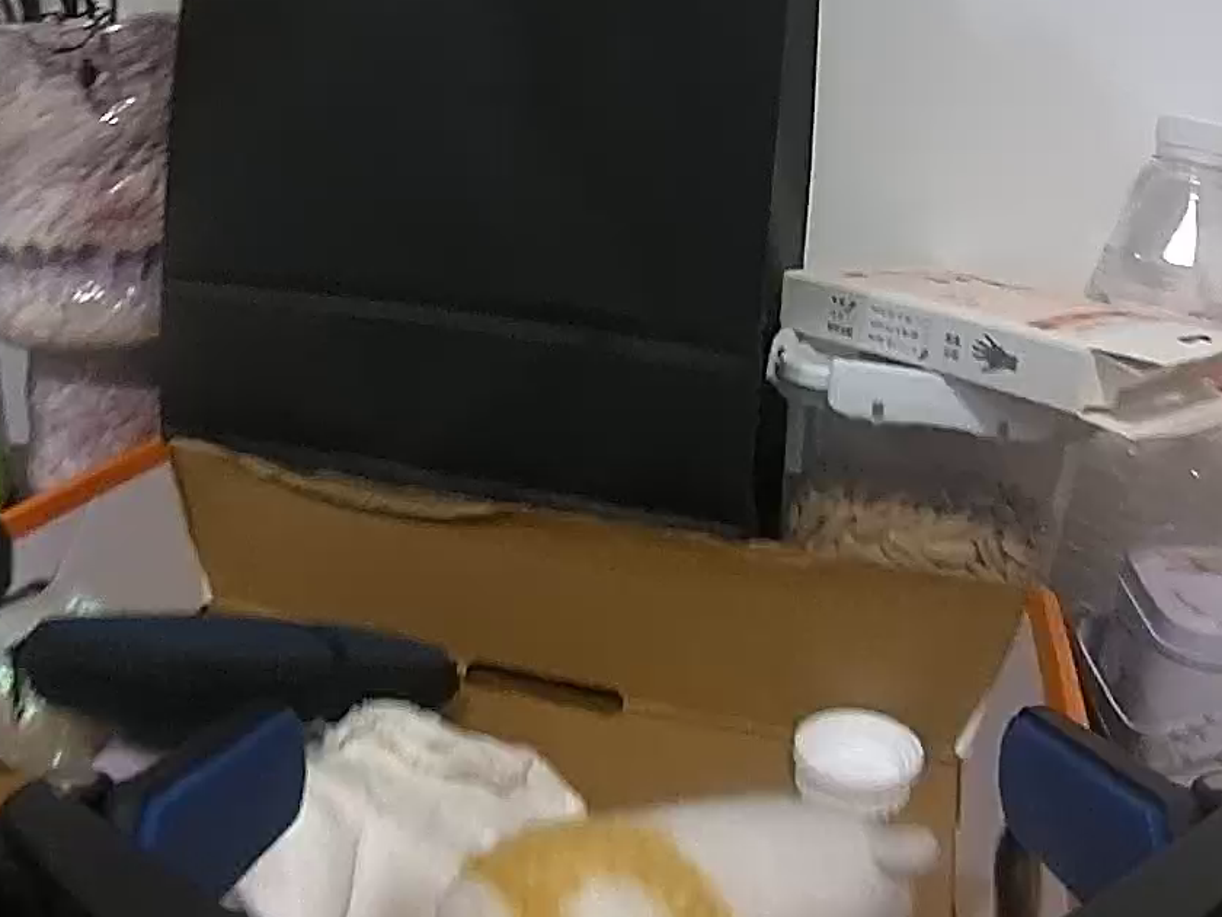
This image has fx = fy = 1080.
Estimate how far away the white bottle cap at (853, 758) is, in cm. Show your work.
Physical size ~ 4.1 cm
Endpoints: (793, 742), (919, 777)
Apparent size = sqrt((919 - 793)**2 + (777 - 742)**2) = 131 px
Depth = focal length * physical size / apparent size = 1080 * 4.1 / 131 = 33.8 cm
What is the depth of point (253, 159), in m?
0.391
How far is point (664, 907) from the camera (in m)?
0.203
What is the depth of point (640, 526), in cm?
35.9
